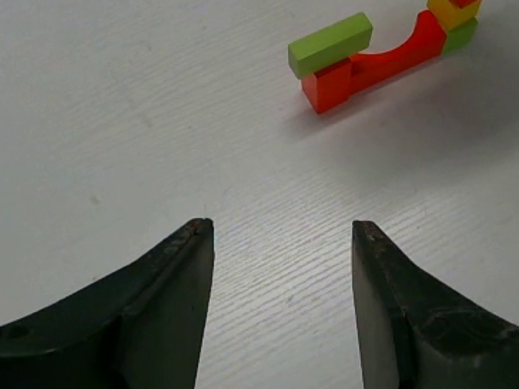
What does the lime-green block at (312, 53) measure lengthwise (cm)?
5.2 centimetres

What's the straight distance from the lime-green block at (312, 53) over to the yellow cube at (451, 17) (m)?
0.105 metres

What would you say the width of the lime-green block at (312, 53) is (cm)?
2.1 centimetres

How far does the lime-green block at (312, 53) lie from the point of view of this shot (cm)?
32.4 centimetres

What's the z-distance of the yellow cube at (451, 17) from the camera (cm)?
36.5 centimetres

